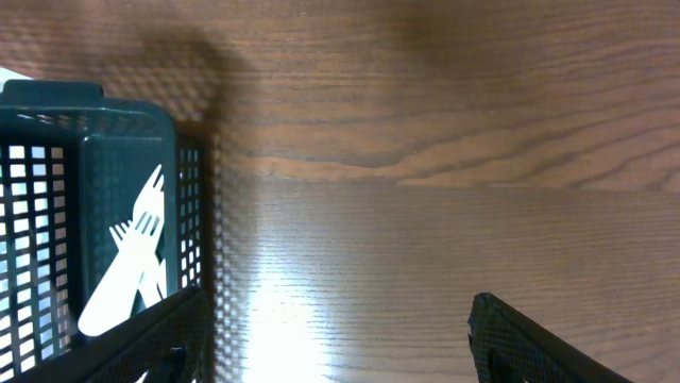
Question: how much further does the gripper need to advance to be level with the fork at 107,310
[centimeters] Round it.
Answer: 14

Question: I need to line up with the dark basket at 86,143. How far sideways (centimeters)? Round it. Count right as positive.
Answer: -20

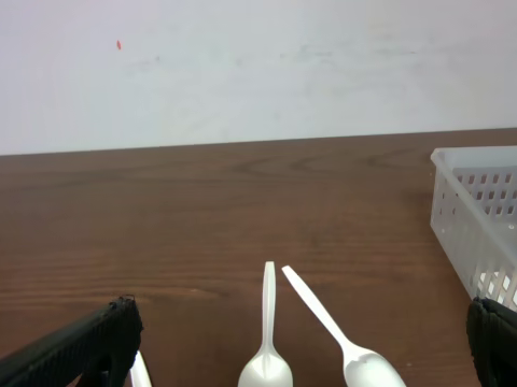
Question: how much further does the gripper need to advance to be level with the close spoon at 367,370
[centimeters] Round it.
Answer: 10

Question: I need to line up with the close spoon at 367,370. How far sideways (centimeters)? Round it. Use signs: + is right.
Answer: +5

